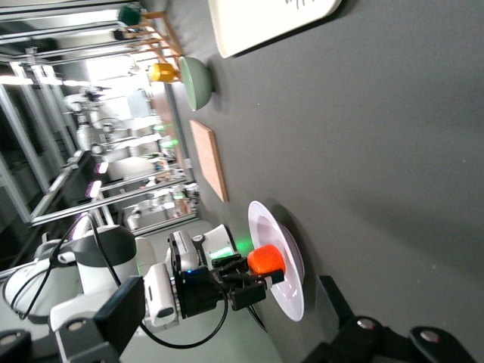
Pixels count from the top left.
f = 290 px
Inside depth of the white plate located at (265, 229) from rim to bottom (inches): 1
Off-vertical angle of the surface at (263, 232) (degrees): 65
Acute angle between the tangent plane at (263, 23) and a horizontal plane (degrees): 1
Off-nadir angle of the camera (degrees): 76
